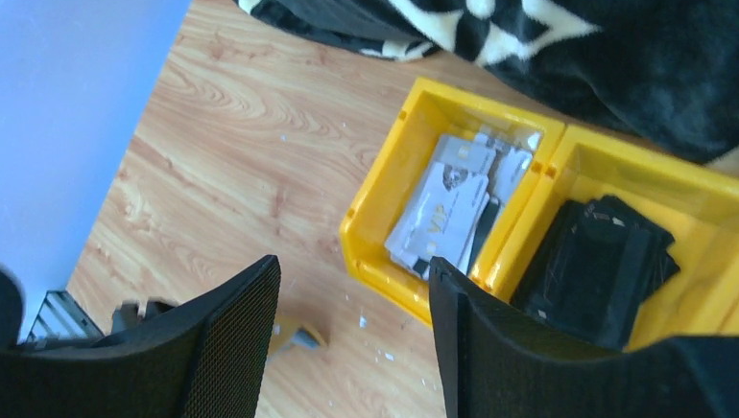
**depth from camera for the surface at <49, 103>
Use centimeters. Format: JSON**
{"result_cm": 55.9}

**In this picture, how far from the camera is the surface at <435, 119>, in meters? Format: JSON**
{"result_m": 0.352}

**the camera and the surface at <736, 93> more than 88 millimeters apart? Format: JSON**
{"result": true}

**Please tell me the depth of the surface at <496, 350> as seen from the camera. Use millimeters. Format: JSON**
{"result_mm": 71}

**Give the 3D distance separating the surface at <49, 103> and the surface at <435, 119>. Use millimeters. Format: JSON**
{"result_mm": 538}

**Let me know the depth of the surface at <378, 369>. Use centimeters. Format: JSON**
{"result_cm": 38.0}

